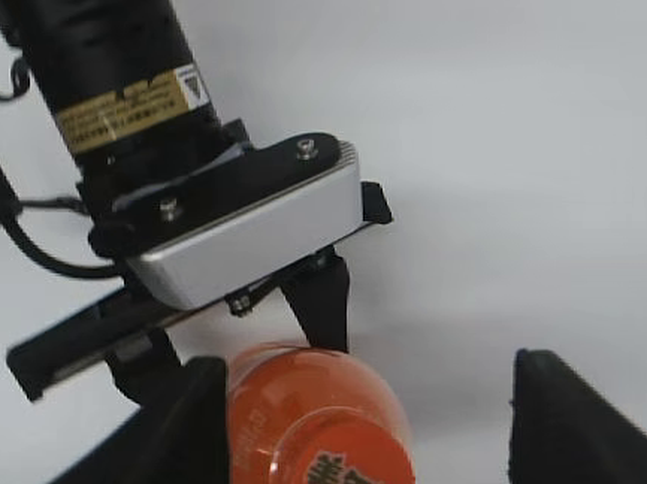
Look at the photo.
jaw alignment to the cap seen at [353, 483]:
0.5 centimetres left, then 3.8 centimetres down
